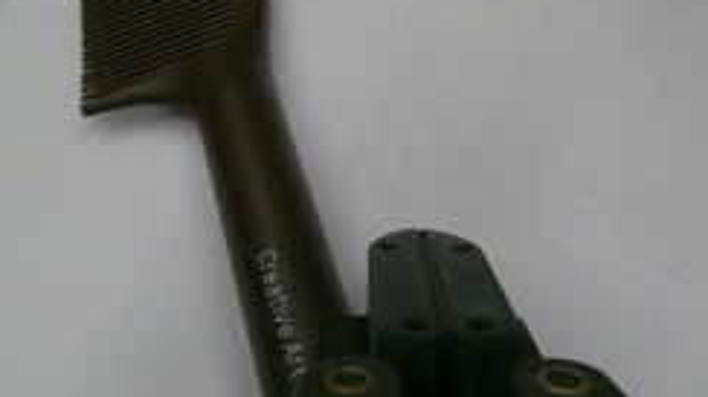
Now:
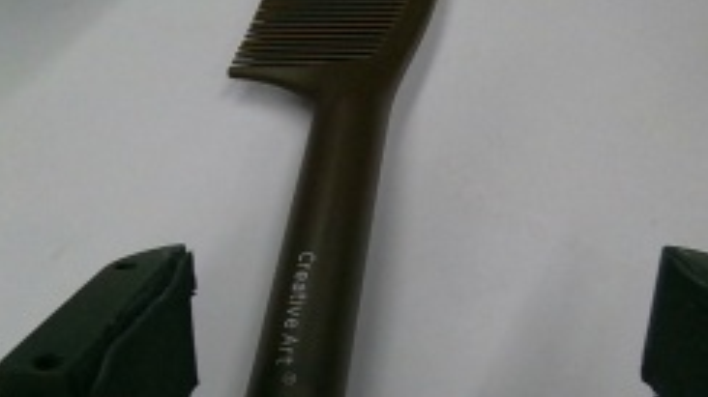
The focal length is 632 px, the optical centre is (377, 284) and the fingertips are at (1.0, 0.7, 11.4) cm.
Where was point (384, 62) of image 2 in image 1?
[243, 33]
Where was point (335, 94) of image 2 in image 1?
[210, 84]
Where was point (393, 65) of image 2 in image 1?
[254, 31]
